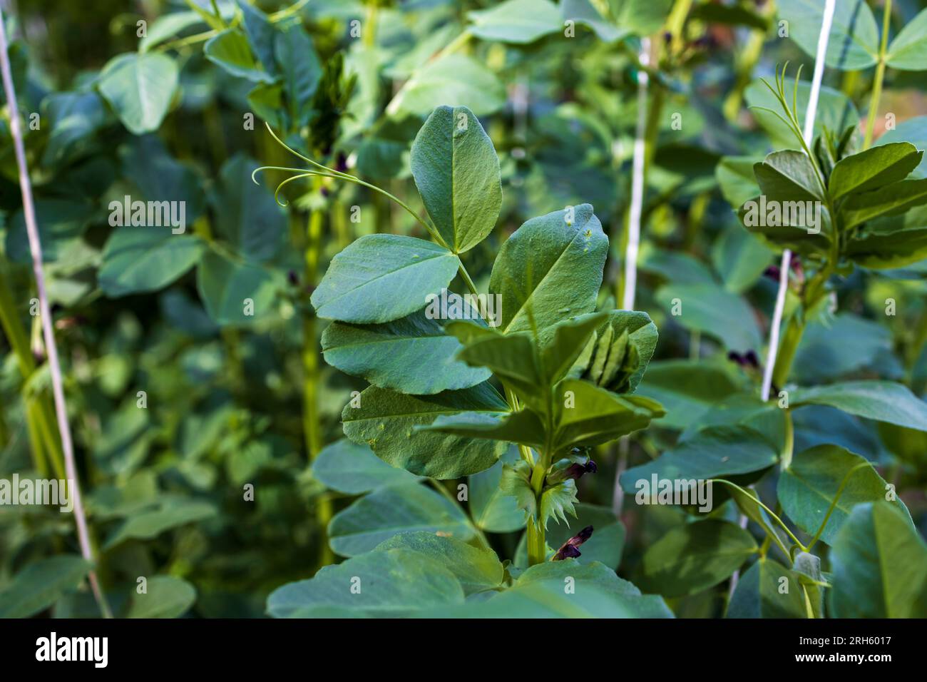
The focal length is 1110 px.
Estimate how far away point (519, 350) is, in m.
0.39
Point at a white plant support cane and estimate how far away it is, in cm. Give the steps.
Position in the image: (634, 235)
Edges: (615, 513), (645, 38)
Span in the image = √((645 - 615)² + (513 - 38)²) = 476 px
True span ≈ 29.9 cm
Depth = focal length · true span / span in the image = 1110 · 29.9 / 476 = 69.7 cm
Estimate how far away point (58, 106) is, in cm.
67.2
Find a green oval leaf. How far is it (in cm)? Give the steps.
Position in the image: (369, 588)
Edges: (267, 599), (456, 579)
Span in the image = √((456 - 267)² + (599 - 579)²) = 190 px
True span ≈ 7.0 cm
Depth = focal length · true span / span in the image = 1110 · 7.0 / 190 = 40.9 cm
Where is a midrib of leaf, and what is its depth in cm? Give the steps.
Position in the image: (429, 413)
Edges: (342, 420), (509, 413)
Span in the image = √((509 - 342)² + (420 - 413)²) = 167 px
True span ≈ 6.9 cm
Depth = focal length · true span / span in the image = 1110 · 6.9 / 167 = 45.9 cm
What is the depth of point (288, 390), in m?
0.93
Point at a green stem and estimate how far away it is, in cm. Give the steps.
Position in the image: (314, 375)
Edges: (314, 180), (321, 564)
Span in the image = √((321 - 314)² + (564 - 180)²) = 384 px
True span ≈ 24.9 cm
Depth = focal length · true span / span in the image = 1110 · 24.9 / 384 = 72.0 cm
